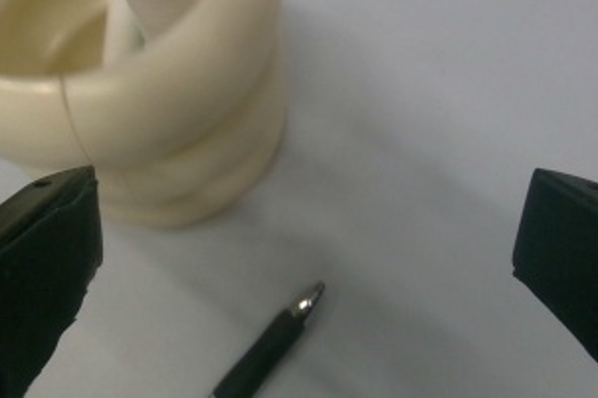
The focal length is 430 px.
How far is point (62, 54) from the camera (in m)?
0.174
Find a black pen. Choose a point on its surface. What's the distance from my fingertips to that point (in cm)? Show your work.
Where the fingertips would meet: pixel (296, 185), depth ≈ 11.2 cm
Black pen: pixel (270, 343), depth ≈ 15.6 cm
Forward = object depth − fingertip depth = 15.6 − 11.2 = 4.4 cm
Right of the fingertips ≈ -0.6 cm
Down from the fingertips ≈ 6.0 cm
Total distance = √(forward² + right² + down²) = √(4.4² + (-0.6)² + 6.0²) = 7.5 cm
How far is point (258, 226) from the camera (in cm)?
17.8
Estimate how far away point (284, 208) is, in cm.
18.0
